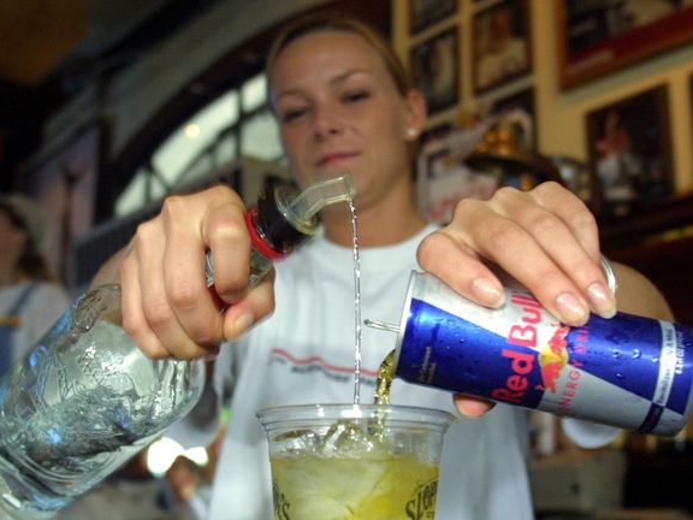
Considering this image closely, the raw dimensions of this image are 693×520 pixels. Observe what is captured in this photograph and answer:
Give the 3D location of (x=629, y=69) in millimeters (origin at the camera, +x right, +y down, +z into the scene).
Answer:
(803, -540, 2414)

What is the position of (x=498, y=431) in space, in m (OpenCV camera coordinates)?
(0.22, 0.25, 1.25)

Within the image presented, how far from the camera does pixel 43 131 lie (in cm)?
608

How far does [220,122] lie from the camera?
4.76 m

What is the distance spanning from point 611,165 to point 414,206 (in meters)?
1.07

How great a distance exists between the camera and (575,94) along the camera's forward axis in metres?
2.56

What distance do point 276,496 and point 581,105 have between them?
6.89ft

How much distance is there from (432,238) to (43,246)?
9.38 ft

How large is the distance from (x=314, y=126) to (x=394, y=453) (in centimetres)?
87

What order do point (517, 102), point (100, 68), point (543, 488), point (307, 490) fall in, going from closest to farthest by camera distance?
point (307, 490)
point (543, 488)
point (517, 102)
point (100, 68)

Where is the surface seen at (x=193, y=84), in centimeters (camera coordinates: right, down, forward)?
(-83, -95, 464)

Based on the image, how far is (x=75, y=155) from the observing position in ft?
18.2

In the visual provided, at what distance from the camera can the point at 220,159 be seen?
469cm

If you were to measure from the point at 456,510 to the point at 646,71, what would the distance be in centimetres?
162

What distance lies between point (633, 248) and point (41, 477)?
158 cm

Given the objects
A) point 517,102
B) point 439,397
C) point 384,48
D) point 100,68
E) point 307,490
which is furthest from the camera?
point 100,68

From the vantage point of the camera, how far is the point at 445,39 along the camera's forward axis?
300 centimetres

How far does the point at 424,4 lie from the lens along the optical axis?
3.13m

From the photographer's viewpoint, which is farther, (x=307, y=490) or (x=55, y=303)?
(x=55, y=303)

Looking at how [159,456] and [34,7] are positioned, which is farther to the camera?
[34,7]

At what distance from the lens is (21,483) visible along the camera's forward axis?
888mm

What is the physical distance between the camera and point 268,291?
80 cm

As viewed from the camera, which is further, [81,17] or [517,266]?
[81,17]
